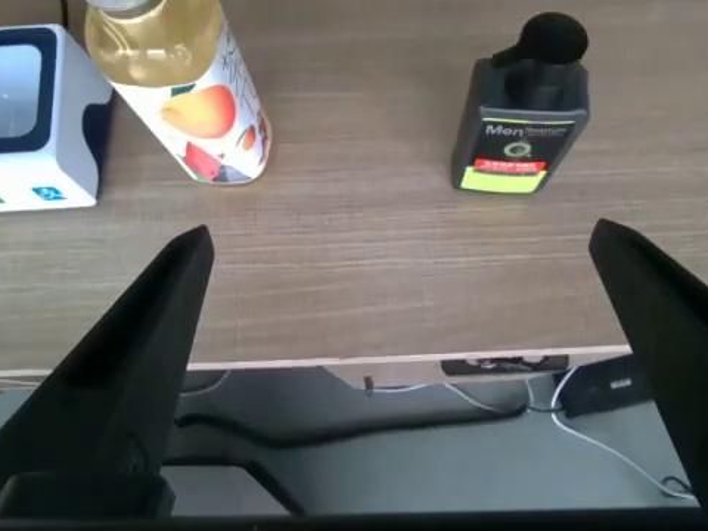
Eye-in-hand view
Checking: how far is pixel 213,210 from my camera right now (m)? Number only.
0.349
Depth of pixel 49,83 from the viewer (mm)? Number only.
311
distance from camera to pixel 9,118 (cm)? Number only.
31.3
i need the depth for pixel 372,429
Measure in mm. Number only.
1013
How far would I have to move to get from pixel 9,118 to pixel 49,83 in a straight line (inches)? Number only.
1.4
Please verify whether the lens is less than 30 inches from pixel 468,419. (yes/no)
No.
